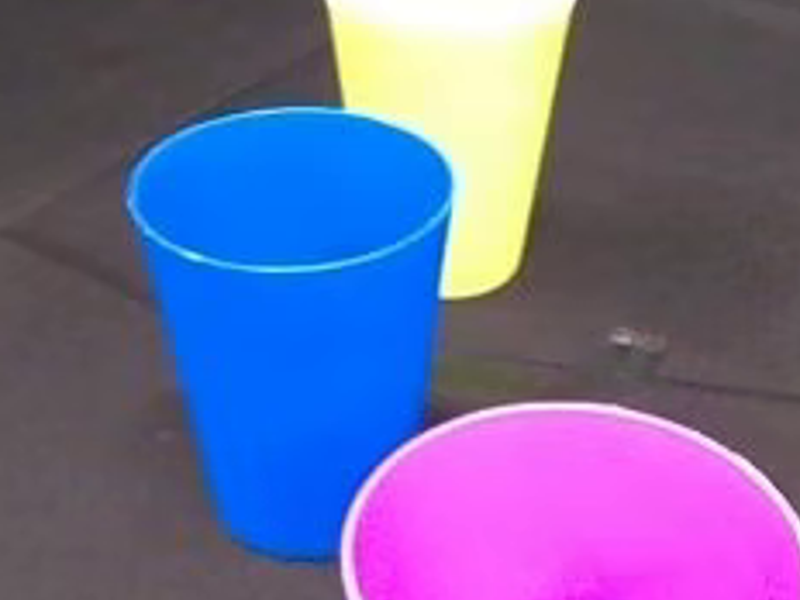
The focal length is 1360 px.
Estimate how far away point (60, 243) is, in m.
0.40
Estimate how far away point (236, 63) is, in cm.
49.9
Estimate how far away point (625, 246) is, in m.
0.40
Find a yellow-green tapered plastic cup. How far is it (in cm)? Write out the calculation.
Location: (450, 105)
Opposite edges: (338, 95), (548, 136)
Size in pixels = √((548 − 338)² + (136 − 95)²) = 214 px
Real size ≈ 5.5 cm
Distance from the camera = focal length × real size ÷ size in pixels = 1360 × 5.5 ÷ 214 = 35.0 cm
